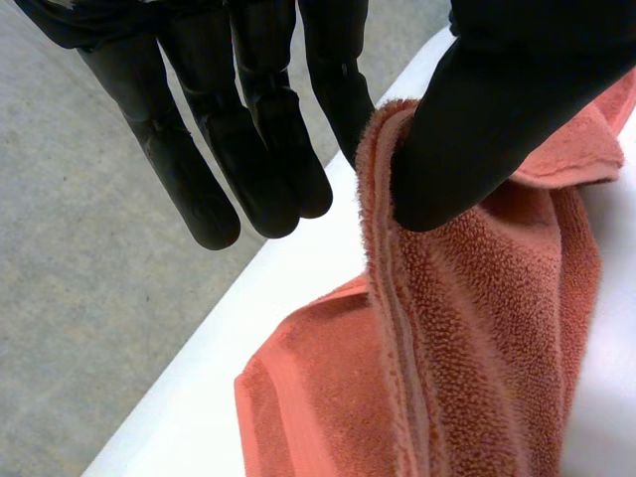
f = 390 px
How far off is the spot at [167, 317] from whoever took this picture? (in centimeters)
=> 67.5 centimeters
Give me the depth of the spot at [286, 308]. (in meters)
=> 0.478 meters
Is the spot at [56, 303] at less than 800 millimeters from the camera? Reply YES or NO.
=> YES
